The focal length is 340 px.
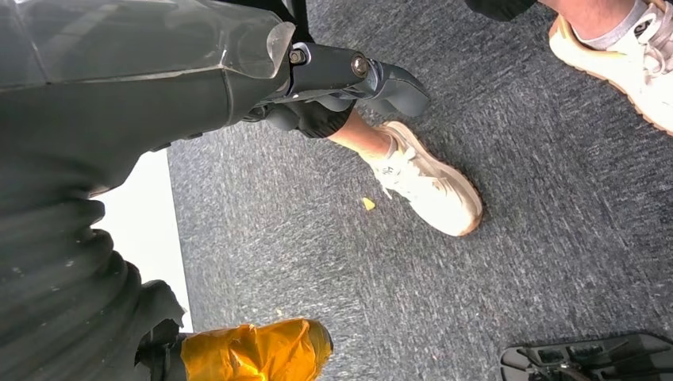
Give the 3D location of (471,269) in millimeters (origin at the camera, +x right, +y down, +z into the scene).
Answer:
(203, 124, 517)

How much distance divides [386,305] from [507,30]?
1.586 ft

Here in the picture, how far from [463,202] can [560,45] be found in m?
0.229

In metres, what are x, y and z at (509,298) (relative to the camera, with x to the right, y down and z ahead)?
(0.243, 0.157, 0.480)

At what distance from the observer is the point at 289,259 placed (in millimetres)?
783

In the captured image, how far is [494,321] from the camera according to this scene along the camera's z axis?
491 millimetres

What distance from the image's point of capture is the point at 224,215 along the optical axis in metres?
0.968

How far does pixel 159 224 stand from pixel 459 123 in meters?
1.005

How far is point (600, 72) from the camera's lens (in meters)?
0.382

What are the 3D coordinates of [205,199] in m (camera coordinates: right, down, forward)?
(-0.397, 0.036, 1.034)

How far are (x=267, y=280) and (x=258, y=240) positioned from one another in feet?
0.335

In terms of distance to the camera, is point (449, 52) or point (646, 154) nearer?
point (646, 154)

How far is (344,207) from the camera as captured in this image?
682mm

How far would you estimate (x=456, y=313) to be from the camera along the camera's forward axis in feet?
1.727

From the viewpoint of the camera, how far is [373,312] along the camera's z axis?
2.053 ft

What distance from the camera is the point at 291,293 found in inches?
30.42

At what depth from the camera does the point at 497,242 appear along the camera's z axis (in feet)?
1.621

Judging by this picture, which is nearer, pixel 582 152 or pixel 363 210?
pixel 582 152

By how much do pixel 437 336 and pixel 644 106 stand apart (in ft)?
1.342

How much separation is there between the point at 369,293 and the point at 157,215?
0.835 m
